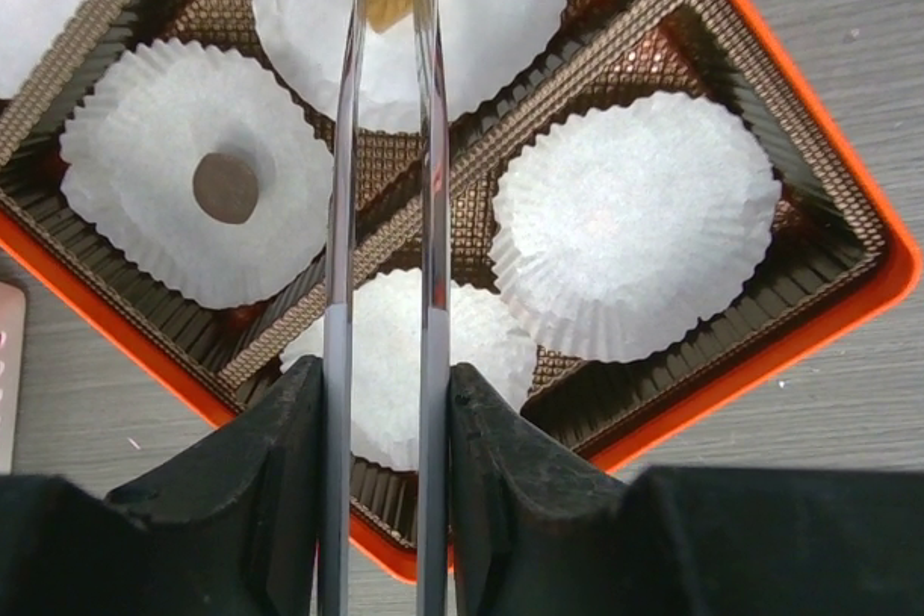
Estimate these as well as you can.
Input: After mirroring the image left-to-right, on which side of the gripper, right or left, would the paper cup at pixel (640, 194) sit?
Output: Left.
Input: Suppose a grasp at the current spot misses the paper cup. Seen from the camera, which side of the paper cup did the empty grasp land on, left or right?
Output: Left.
